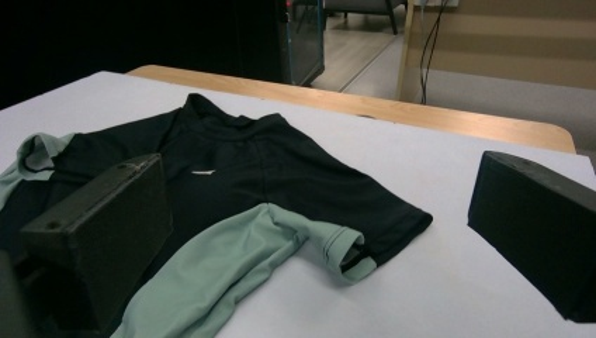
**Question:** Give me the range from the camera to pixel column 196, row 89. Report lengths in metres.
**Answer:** 0.524

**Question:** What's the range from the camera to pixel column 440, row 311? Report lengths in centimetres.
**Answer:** 19.9

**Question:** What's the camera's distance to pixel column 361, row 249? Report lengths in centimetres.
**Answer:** 23.5

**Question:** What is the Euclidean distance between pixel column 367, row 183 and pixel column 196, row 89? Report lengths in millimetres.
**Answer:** 368

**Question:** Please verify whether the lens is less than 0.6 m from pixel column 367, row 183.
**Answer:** Yes.

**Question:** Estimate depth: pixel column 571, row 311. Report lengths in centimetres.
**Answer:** 6.3

